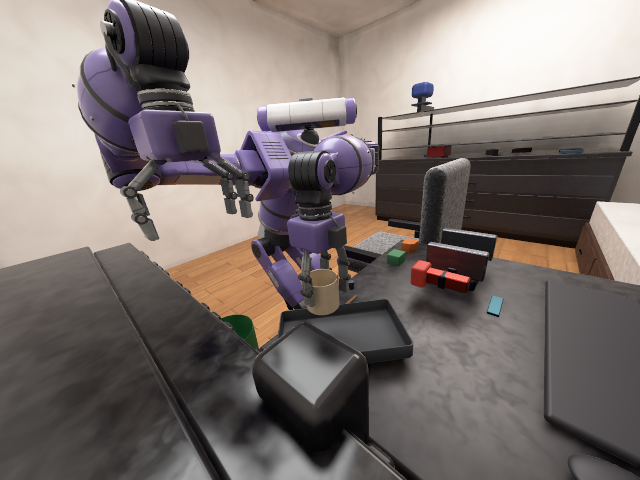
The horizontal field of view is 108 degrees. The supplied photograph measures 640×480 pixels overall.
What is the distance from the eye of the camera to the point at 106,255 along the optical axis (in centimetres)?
85.0

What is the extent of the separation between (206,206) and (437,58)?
12.521 ft

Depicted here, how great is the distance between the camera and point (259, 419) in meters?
0.284

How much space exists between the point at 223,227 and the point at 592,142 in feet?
14.954

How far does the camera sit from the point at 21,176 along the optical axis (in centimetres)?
187.7

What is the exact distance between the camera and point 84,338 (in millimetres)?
430

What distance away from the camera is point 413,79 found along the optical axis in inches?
141.85

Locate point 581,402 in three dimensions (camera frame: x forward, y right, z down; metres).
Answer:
(0.370, 0.415, 0.258)

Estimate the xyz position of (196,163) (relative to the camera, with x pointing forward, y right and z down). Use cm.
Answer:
(61.5, -32.5, -20.2)

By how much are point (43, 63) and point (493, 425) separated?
10.967 ft

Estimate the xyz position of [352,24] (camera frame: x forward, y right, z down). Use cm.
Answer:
(374.5, 52.1, -345.7)

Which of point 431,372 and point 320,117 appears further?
point 320,117

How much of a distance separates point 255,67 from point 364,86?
1969 mm

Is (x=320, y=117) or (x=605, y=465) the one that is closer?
(x=605, y=465)

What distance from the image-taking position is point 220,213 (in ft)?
10.350

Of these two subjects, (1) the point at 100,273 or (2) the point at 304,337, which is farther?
(1) the point at 100,273

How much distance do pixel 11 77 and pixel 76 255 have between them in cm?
213.2

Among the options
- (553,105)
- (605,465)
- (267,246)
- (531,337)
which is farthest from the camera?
(553,105)

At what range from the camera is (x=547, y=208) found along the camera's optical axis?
2483mm

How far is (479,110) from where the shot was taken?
10.520ft

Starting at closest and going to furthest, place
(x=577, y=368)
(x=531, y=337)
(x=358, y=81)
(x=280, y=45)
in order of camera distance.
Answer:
1. (x=577, y=368)
2. (x=531, y=337)
3. (x=280, y=45)
4. (x=358, y=81)

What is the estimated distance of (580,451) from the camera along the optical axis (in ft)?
1.078

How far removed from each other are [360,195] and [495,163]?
2534 mm
